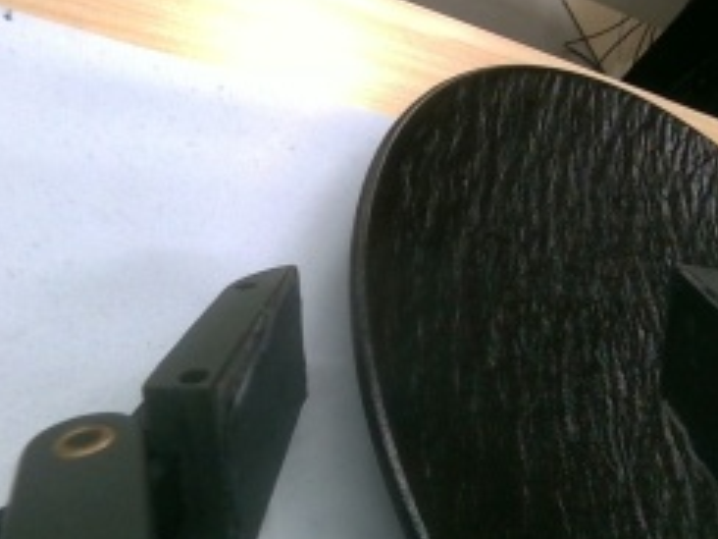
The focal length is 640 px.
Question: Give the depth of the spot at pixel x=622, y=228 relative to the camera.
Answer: 18.3 centimeters

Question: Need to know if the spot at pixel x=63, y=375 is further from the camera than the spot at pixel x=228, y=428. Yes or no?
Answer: yes

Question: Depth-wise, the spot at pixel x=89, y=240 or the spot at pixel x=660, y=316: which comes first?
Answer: the spot at pixel x=89, y=240

